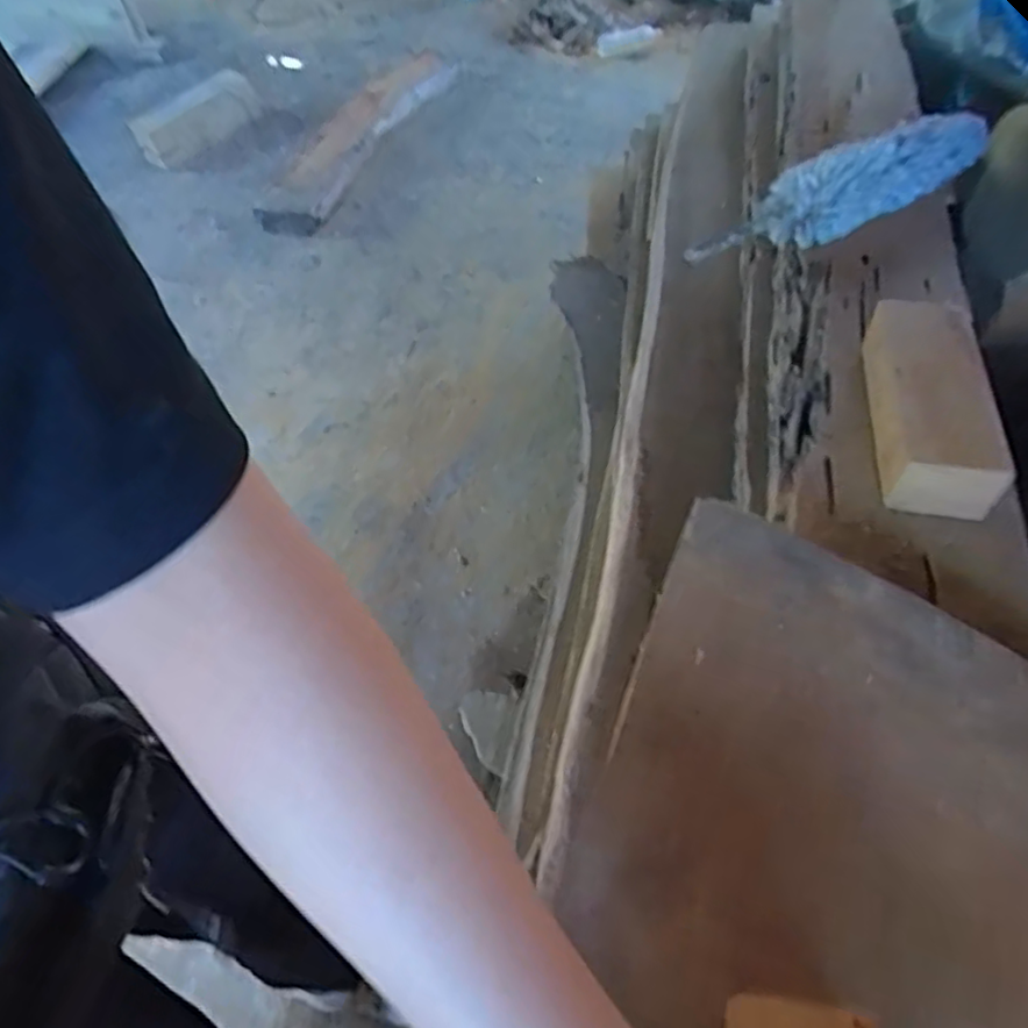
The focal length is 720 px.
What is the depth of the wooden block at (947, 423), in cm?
45.6
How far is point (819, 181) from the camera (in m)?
0.60
